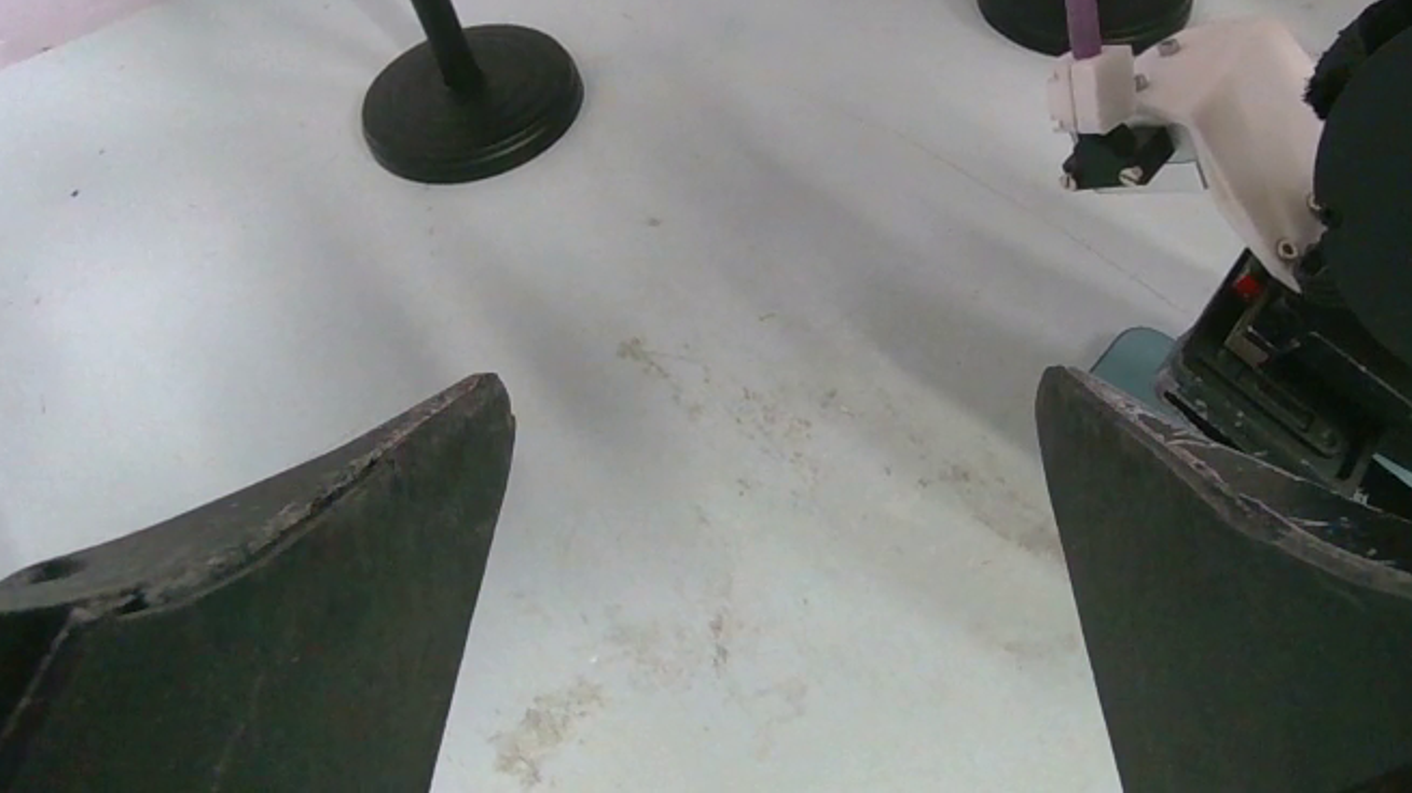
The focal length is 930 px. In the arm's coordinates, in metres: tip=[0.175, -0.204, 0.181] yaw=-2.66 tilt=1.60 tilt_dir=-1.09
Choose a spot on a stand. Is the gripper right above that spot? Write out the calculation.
Stand: at (477, 98)
Where the gripper would land: (815, 711)
Gap right in the image ≈ -0.160 m
Gap up in the image ≈ 0.289 m
Image right, in the arm's axes = (cos(yaw), sin(yaw)) = (cos(-2.66), sin(-2.66)) = (-0.886, -0.463)
Image up, in the arm's axes = (-sin(yaw), cos(yaw)) = (0.463, -0.886)
Move = gap right · image right + gap up · image up = -0.160 · (-0.886, -0.463) + 0.289 · (0.463, -0.886) = (0.276, -0.182) m
Goal = tip + move = (0.175, -0.204) + (0.276, -0.182) = (0.451, -0.386) m
Length of the move = √(0.276² + (-0.182)²) = 0.331 m
Lined up (within 0.02 m)? 0.331 ≥ 0.02, so no
